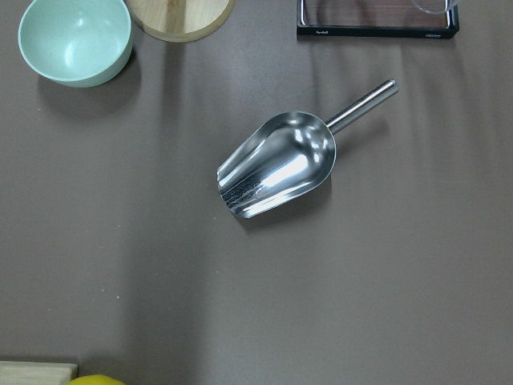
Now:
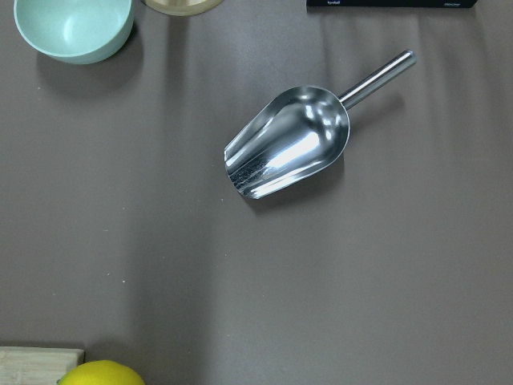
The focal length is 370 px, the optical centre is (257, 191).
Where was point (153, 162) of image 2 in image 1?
[149, 181]
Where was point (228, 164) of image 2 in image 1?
[221, 184]
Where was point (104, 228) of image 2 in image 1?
[100, 245]
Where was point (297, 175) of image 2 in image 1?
[287, 195]
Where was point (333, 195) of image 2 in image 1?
[321, 214]
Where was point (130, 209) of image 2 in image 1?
[125, 227]
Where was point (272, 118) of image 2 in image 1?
[263, 140]
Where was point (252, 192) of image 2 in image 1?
[244, 211]
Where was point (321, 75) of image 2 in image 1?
[310, 100]
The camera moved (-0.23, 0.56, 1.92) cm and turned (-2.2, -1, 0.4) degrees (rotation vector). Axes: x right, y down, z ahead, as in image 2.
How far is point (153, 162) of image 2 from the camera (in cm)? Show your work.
In image 1: (149, 181)
Lens distortion: small
With the camera's turn undone = (149, 181) rotated by (2.2, 1, -0.4) degrees = (156, 168)
Shift in y = 168 - 162 = 6 px, too small to triangulate
Estimated depth ~ 44.0 cm
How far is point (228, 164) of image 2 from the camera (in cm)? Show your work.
In image 1: (221, 184)
Lens distortion: small
With the camera's turn undone = (221, 184) rotated by (2.2, 1, -0.4) degrees = (227, 170)
Shift in y = 170 - 164 = 6 px, too small to triangulate
Estimated depth ~ 42.2 cm
